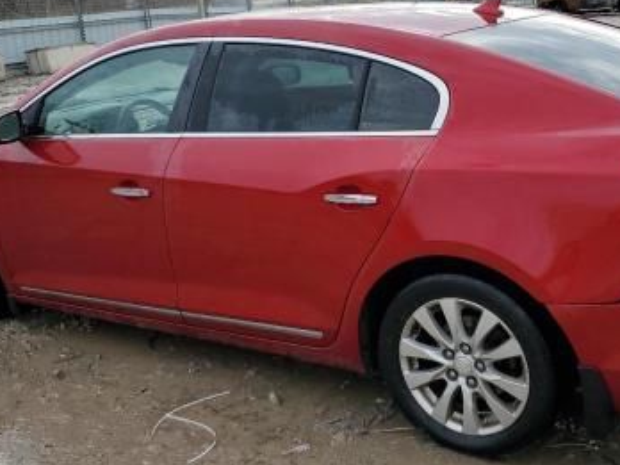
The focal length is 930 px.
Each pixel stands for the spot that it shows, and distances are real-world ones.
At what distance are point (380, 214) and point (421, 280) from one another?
0.91ft

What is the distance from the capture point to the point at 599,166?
2.89 m

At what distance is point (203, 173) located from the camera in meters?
3.85

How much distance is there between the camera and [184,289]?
405 cm

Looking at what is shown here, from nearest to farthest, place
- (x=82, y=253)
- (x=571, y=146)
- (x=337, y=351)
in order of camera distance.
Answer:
1. (x=571, y=146)
2. (x=337, y=351)
3. (x=82, y=253)

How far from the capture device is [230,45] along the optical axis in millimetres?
3983

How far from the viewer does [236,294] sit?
12.7 ft

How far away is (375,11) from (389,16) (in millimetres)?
169

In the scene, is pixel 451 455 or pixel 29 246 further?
pixel 29 246

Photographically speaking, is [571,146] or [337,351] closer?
[571,146]

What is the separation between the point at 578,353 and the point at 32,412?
2.39 meters

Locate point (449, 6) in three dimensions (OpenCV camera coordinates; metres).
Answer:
(0.63, -1.01, 4.15)

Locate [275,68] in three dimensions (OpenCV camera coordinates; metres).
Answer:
(-0.14, -0.67, 3.82)

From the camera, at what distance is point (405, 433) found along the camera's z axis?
3643mm

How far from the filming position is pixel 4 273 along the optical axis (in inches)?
193

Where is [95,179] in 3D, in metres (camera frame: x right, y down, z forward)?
(-0.96, -0.24, 4.26)

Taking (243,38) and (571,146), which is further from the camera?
(243,38)

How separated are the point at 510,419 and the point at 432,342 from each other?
1.29ft

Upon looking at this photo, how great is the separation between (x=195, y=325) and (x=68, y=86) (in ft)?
4.47

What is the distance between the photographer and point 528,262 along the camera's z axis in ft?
9.86

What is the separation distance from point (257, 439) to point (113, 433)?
614 mm

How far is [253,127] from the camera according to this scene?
380cm

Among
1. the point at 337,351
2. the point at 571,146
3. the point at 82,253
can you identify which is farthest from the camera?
the point at 82,253
